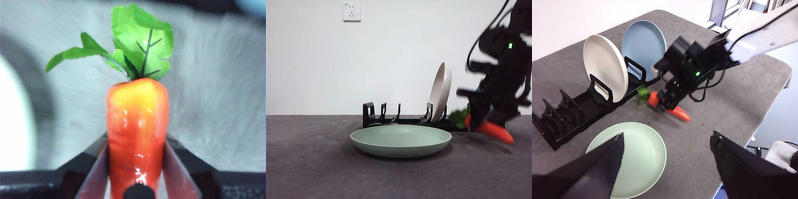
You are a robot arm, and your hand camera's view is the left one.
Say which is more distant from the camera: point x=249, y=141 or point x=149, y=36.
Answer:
Point x=249, y=141.
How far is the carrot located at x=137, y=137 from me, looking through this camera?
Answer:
0.10 m.
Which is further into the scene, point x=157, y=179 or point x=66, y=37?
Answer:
Point x=66, y=37.
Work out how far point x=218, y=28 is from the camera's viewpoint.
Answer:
0.16 m.
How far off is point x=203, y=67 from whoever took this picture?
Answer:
0.16 m.
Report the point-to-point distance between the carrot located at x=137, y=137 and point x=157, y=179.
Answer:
0.03 m.
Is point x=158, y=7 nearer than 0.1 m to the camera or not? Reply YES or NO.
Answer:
NO.
